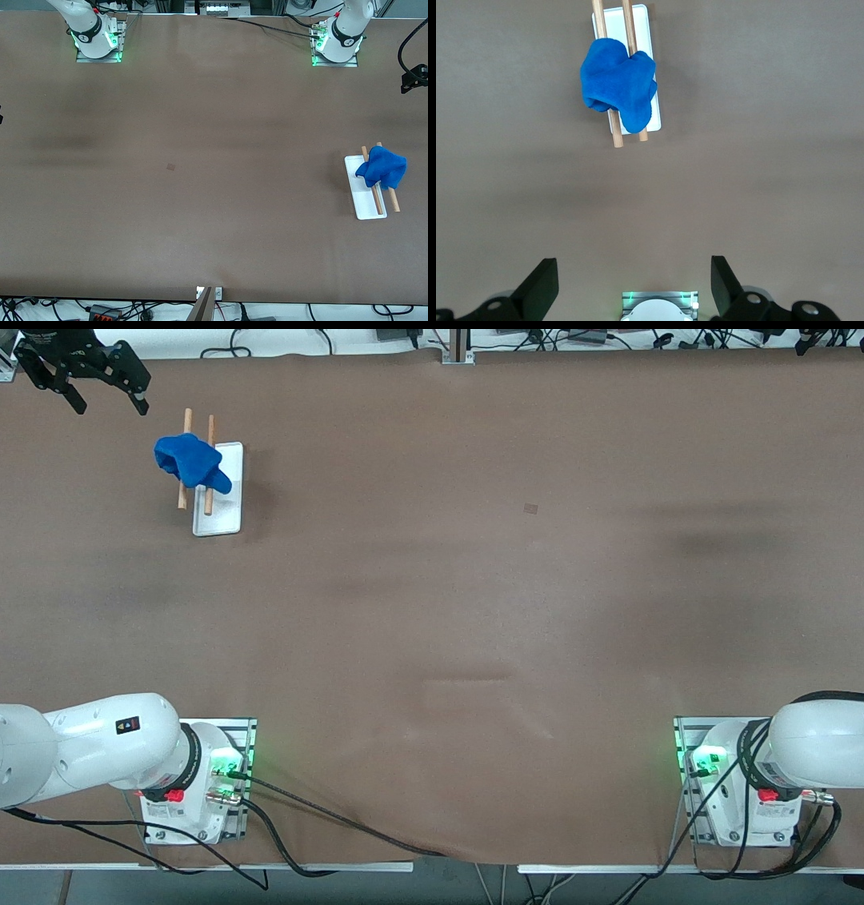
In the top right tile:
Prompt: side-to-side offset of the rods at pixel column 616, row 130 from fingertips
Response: left 4.7 centimeters

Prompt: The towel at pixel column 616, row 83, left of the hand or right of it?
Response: left

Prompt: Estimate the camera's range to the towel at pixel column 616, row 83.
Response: 32.9 centimeters

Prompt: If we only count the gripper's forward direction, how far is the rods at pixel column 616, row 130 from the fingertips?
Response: 26.5 centimeters

